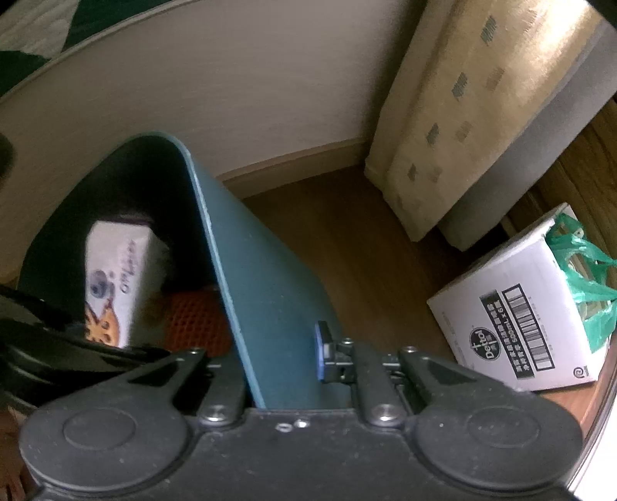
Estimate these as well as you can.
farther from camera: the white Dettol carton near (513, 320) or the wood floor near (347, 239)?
the wood floor
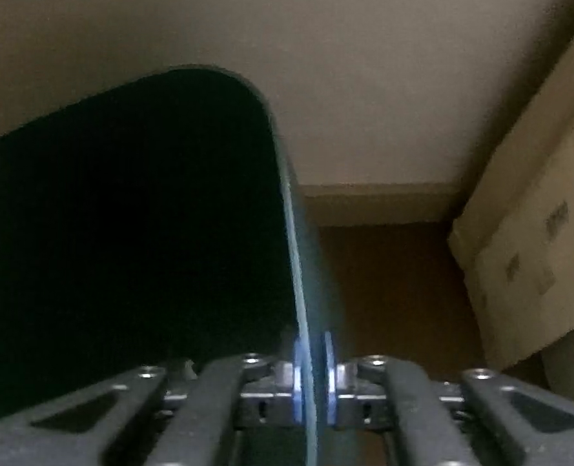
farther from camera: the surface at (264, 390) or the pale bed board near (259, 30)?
the pale bed board near (259, 30)
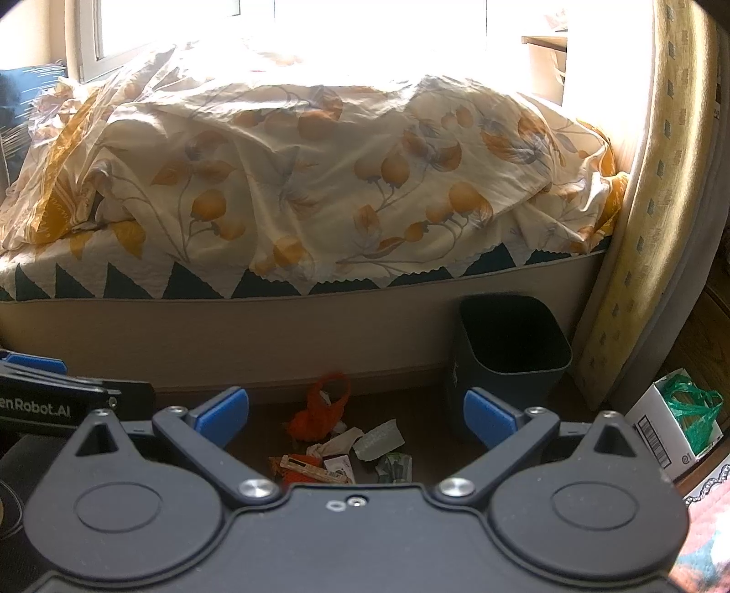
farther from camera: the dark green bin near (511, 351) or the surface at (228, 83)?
the dark green bin near (511, 351)
